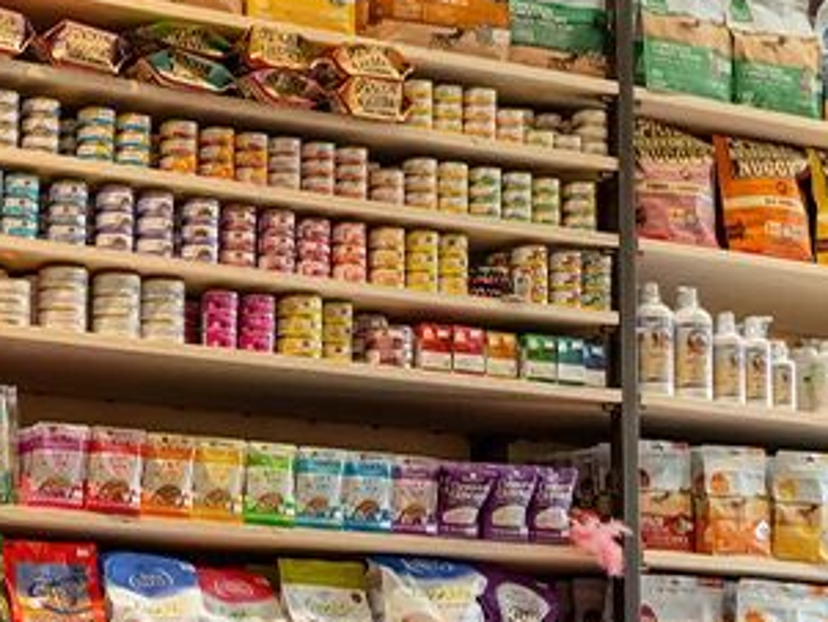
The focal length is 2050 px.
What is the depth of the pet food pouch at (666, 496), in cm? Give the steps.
Edge pixels: (665, 440), (667, 550)
Real span ≈ 27.4 cm
Apparent span = √((667 − 665)² + (550 − 440)²) = 110 px
Distance from the camera = focal length × real span / apparent span = 2050 × 27.4 / 110 = 510.6 cm
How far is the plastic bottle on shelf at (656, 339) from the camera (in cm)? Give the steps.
Edge pixels: (657, 283), (657, 393)
Real span ≈ 27.5 cm
Apparent span = 393 − 283 = 110 px
Distance from the camera = focal length × real span / apparent span = 2050 × 27.5 / 110 = 512.5 cm
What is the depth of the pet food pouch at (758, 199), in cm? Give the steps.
Edge pixels: (764, 142), (764, 257)
Real span ≈ 29.5 cm
Apparent span = 257 − 142 = 115 px
Distance from the camera = focal length × real span / apparent span = 2050 × 29.5 / 115 = 525.9 cm
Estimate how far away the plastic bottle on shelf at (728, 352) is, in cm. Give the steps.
Edge pixels: (728, 312), (728, 402)
Real span ≈ 22.8 cm
Apparent span = 402 − 312 = 90 px
Distance from the camera = focal length × real span / apparent span = 2050 × 22.8 / 90 = 519.3 cm
